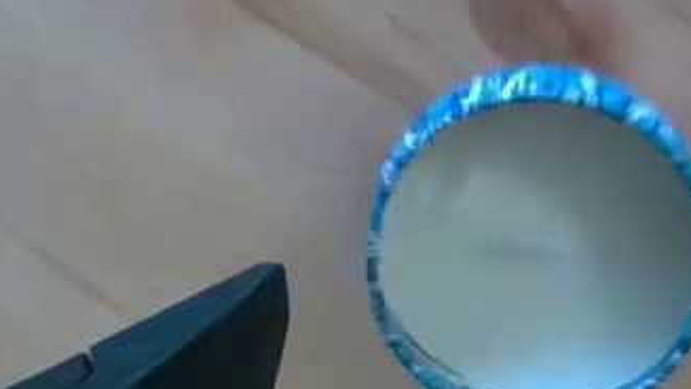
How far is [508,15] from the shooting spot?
13.8 centimetres

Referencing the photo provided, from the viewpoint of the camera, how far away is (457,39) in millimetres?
142

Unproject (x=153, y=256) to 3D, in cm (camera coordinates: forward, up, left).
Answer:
(17.6, -1.5, 4.4)

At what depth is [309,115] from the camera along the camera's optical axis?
156 mm

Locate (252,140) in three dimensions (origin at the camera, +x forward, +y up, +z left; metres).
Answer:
(0.161, 0.012, 0.020)

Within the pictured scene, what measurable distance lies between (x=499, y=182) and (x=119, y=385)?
0.071m

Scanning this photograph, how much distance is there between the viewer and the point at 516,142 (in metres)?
0.117

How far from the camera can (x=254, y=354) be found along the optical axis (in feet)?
0.323

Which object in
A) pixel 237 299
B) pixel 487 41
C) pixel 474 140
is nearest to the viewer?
pixel 237 299

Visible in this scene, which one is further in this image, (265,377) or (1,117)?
(1,117)

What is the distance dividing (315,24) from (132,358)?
0.092 metres

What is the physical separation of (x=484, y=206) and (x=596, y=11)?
4.9cm

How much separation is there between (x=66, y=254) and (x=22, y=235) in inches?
0.47

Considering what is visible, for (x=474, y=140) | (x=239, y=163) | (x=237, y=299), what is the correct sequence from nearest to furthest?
(x=237, y=299)
(x=474, y=140)
(x=239, y=163)

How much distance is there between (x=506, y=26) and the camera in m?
0.138

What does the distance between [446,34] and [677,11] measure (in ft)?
0.156

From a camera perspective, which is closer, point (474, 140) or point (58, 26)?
point (474, 140)

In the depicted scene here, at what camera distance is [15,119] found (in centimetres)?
17.7

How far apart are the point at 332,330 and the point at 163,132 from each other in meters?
0.060

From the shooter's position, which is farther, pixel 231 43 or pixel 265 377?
pixel 231 43

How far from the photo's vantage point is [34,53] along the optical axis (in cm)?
17.1

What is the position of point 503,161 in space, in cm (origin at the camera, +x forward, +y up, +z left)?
(11.8, 0.6, -2.8)

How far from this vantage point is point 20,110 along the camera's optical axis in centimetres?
17.6
